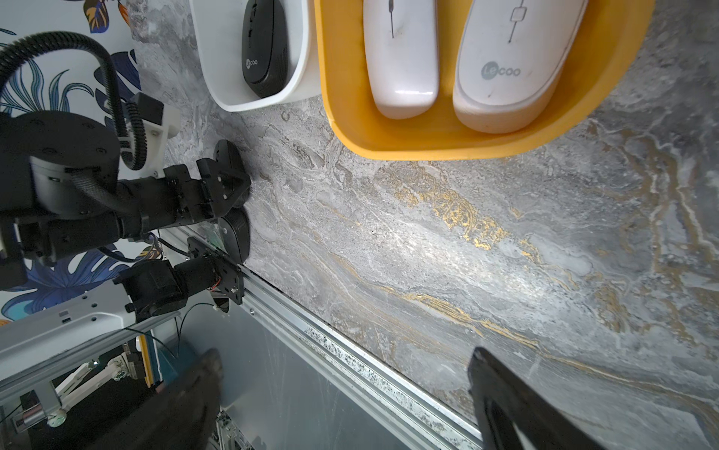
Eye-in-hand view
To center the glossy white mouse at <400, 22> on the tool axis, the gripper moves 3.4 cm to the right and 12.4 cm up.
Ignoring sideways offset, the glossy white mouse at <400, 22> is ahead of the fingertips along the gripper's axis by 15.0 cm.
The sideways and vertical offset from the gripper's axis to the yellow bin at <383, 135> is 2.5 cm to the right and 5.5 cm up.
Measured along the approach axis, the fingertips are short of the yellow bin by 14.6 cm.
